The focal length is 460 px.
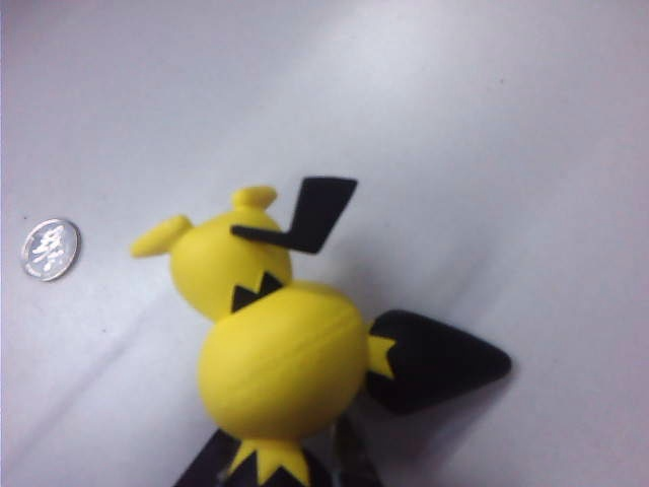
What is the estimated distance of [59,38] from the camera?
0.511ft

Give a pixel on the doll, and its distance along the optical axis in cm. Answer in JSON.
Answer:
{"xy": [275, 346], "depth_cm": 7.8}

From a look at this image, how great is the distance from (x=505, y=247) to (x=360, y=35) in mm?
71

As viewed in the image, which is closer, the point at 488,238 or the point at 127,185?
the point at 488,238

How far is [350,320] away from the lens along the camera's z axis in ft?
0.279

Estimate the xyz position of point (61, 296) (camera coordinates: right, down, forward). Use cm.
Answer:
(-7.4, 1.5, 12.8)

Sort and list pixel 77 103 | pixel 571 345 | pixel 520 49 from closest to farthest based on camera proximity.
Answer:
pixel 571 345
pixel 520 49
pixel 77 103

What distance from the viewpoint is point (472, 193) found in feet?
0.363

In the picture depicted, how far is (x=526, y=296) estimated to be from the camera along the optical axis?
0.102 m

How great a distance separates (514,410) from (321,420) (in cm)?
4.3

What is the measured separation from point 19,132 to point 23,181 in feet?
0.060

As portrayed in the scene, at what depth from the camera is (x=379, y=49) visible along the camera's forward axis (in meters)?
0.127

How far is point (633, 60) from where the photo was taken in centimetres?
11.1

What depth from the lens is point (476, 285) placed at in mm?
105

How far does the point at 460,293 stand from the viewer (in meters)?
0.105

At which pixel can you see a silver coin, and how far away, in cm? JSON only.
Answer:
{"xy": [50, 249], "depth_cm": 13.3}

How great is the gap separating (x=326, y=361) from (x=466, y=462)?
4.2cm

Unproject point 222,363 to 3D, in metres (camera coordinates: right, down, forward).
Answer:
(-0.018, 0.021, 0.079)

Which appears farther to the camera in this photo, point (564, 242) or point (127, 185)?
point (127, 185)
